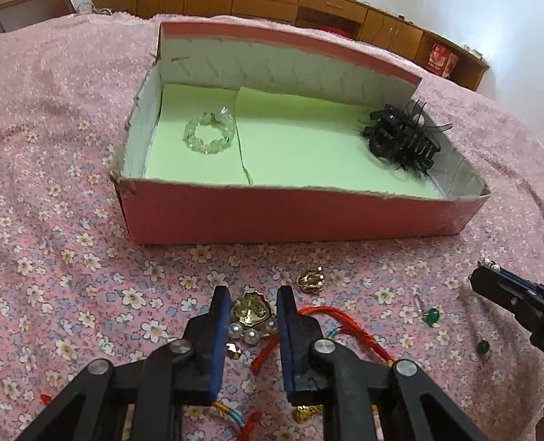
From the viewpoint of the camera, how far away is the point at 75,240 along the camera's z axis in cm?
12.3

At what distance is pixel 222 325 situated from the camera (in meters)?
0.088

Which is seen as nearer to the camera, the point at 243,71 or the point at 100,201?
the point at 100,201

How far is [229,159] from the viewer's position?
0.191 m

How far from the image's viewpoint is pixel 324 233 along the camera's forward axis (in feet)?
0.501

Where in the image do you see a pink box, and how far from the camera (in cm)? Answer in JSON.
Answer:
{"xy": [299, 217], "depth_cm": 13.4}

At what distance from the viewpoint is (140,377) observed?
57 mm

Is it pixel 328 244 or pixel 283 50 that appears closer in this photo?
pixel 328 244

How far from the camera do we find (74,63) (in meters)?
0.288

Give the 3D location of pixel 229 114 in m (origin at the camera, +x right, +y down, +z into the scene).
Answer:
(-0.036, -0.094, 0.225)

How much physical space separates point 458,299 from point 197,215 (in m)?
0.181

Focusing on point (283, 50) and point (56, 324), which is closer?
point (56, 324)

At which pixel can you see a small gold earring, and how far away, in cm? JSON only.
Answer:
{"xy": [310, 280], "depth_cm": 14.4}

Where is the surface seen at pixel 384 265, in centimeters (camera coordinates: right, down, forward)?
(7.2, 2.8, 15.9)

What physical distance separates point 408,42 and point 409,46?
1.29 inches

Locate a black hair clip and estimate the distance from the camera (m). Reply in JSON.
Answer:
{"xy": [402, 138], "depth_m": 0.228}

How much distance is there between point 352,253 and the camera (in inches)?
6.34

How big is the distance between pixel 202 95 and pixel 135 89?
0.102 meters

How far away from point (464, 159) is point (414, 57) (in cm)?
224.0

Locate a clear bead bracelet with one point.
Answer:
[209,133]

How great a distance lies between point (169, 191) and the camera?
0.106m
